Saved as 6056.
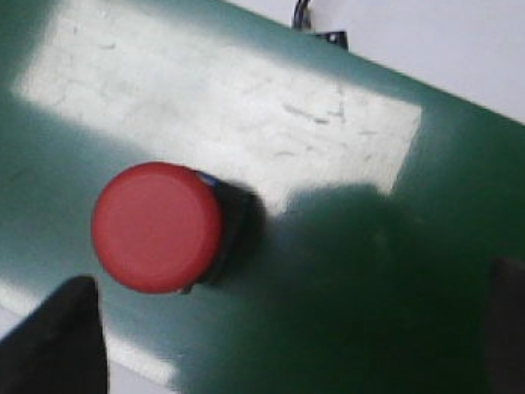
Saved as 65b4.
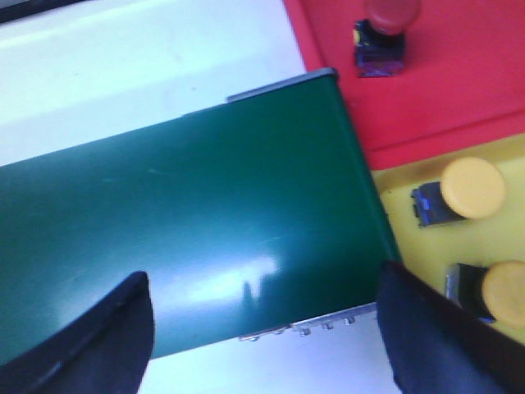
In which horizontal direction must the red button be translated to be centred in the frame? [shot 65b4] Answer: Left.
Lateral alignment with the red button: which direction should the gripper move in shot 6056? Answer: Left.
